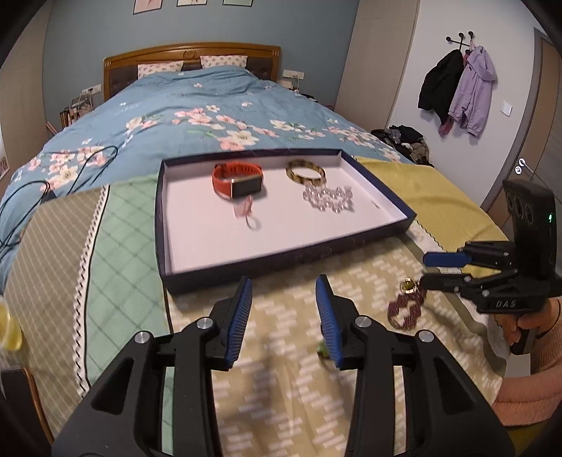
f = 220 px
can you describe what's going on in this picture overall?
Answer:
it's a bedroom with a wooden-headboard bed under a blue floral cover, and jackets hanging on the wall by the door. up front, a shallow white-lined tray with dark edges holds a few bracelet-like items, and more small things lie on the patterned cloth next to it. black gripper fingers reach in from the bottom, and a hand is holding another black device on the right.
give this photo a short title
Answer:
sorting bracelets in a bedroom
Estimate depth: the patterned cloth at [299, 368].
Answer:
Roughly 13.2 centimeters from the viewpoint.
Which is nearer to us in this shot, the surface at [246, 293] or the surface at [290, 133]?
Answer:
The closer one is the surface at [246, 293].
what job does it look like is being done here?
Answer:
it looks like small jewelry-like items are being moved between the cloth and the white-lined tray.
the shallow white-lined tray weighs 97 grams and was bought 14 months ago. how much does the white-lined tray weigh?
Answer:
97 grams
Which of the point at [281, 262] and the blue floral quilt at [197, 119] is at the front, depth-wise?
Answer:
The point at [281, 262], I think.
